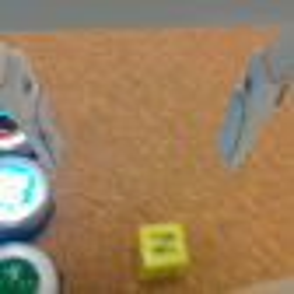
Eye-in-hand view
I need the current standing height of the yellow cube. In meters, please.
0.035
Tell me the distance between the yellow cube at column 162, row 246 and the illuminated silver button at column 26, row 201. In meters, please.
0.113
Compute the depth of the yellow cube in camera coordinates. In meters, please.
0.289
